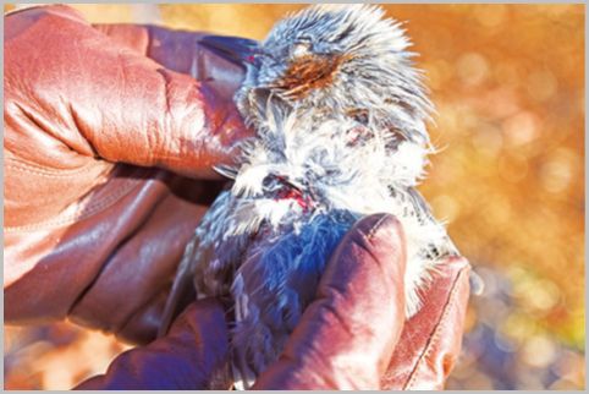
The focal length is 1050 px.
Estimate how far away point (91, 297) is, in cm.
35.4
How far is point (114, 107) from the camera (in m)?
0.313
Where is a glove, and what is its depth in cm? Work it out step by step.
Pixel: (323, 329)
Endpoints: (77, 388), (466, 296)
Size in the image = √((466 − 77)² + (388 − 296)²) = 400 px
Physical size ≈ 10.9 cm
Depth = focal length × physical size / size in the image = 1050 × 10.9 / 400 = 28.6 cm
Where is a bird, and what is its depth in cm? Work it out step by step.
Pixel: (310, 174)
Endpoints: (234, 379), (380, 9)
Size in the image = √((380 − 234)² + (379 − 9)²) = 398 px
Physical size ≈ 11.7 cm
Depth = focal length × physical size / size in the image = 1050 × 11.7 / 398 = 30.9 cm
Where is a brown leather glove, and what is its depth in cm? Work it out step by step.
Pixel: (106, 165)
Endpoints: (84, 324), (124, 26)
Size in the image = √((124 − 84)² + (324 − 26)²) = 301 px
Physical size ≈ 9.4 cm
Depth = focal length × physical size / size in the image = 1050 × 9.4 / 301 = 32.8 cm
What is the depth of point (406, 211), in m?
0.311
